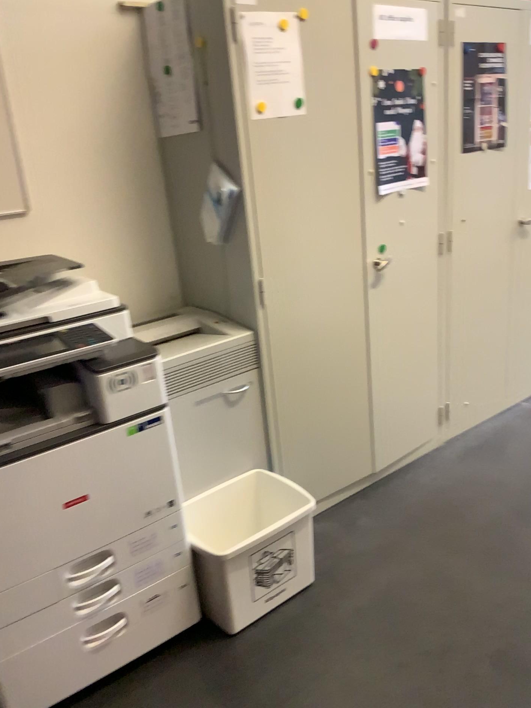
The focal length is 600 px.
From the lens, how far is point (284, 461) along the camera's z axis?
226 centimetres

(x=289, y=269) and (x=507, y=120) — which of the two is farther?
(x=507, y=120)

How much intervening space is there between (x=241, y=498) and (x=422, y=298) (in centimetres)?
114

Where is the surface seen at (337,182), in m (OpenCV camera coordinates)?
(0.25, -0.60, 2.10)

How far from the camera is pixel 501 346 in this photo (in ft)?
9.63

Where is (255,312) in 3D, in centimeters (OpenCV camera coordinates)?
(-3, -14, 204)

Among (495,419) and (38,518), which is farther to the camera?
(495,419)

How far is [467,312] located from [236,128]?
1.50m

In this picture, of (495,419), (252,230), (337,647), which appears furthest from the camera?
(495,419)

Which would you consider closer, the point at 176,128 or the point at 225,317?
the point at 176,128

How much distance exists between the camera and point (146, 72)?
6.88 ft

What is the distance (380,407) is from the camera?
2.50 meters

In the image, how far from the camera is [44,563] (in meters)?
1.52

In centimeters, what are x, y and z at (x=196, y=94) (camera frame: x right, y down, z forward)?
(-23, -87, 201)

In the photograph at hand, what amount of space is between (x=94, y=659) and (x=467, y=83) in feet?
8.17

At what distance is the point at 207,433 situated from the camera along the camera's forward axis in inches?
79.6

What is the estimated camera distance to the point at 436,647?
173cm

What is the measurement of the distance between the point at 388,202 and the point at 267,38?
30.1 inches

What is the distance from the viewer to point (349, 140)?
2.09 meters

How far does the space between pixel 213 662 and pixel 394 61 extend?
82.0 inches

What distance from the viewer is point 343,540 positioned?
2238mm

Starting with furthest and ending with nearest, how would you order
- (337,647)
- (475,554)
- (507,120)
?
(507,120) > (475,554) > (337,647)

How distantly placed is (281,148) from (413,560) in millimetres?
1467
